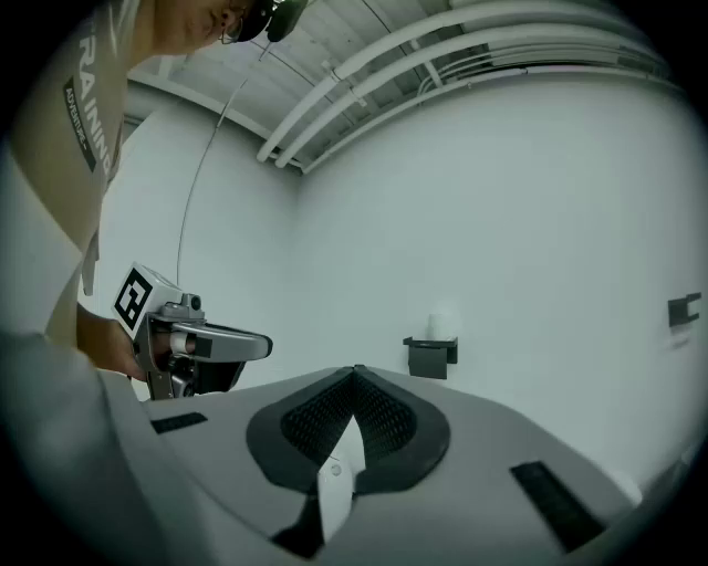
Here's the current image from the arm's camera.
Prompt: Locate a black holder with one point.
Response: (430, 358)

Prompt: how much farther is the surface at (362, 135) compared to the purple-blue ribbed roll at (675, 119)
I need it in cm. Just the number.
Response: not in frame

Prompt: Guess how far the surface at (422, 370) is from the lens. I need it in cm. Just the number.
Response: 50.0

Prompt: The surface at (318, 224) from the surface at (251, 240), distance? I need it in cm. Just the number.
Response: 49.8

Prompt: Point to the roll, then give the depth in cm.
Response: (444, 324), 49.1 cm

